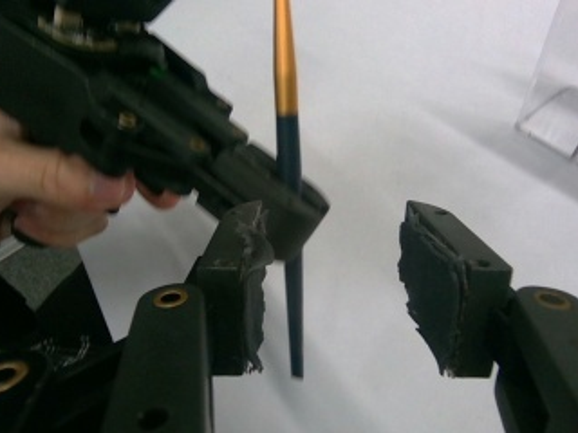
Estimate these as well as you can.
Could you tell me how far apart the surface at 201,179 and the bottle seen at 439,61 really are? No bottle in view, so I can't say.
